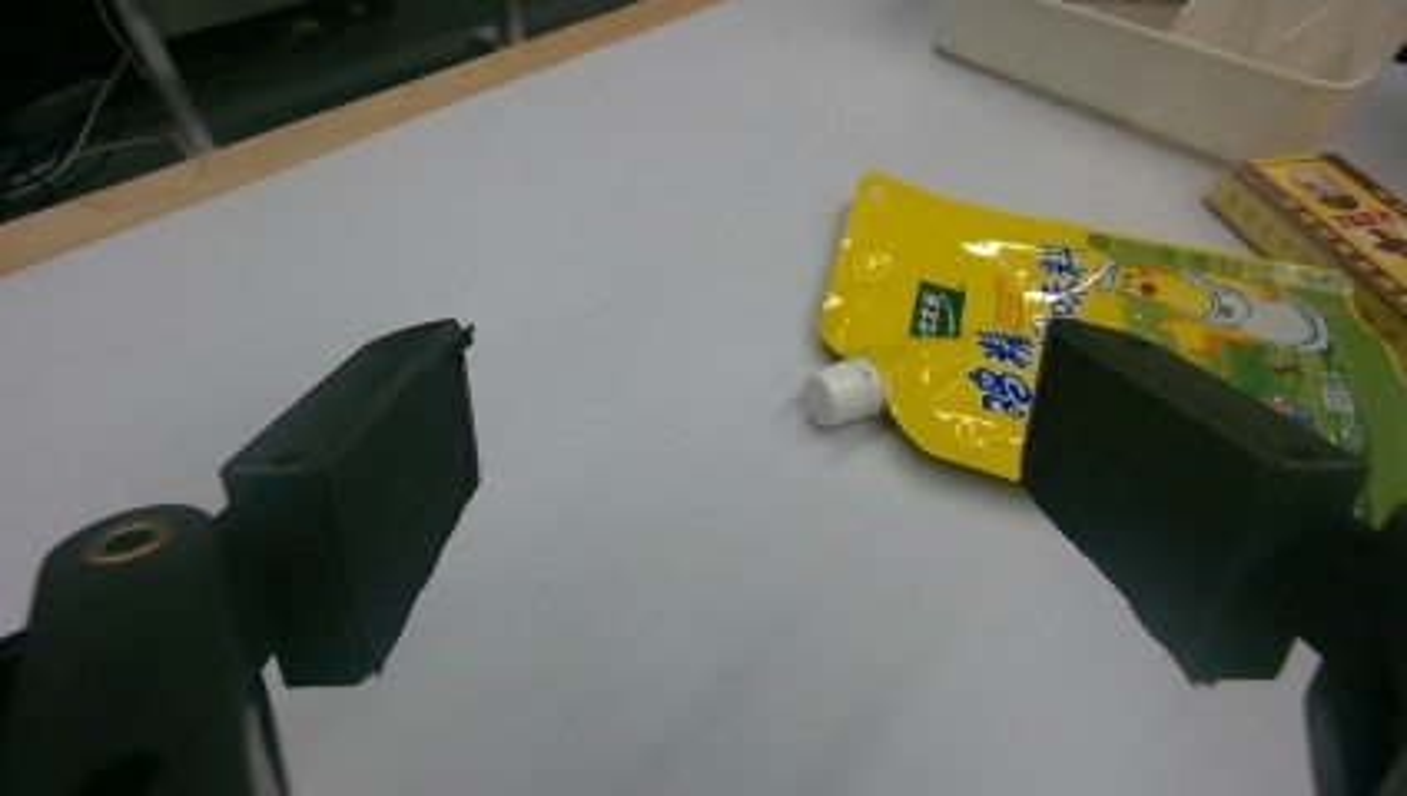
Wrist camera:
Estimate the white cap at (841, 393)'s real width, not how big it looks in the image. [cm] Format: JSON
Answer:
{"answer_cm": 1.8}
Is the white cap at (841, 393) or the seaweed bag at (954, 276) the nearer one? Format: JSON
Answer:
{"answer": "white cap"}
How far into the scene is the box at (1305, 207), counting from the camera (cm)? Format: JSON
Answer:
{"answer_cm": 31.4}
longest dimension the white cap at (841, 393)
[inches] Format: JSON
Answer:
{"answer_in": 1.0}
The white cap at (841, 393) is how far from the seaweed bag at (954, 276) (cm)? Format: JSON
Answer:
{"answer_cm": 9.4}
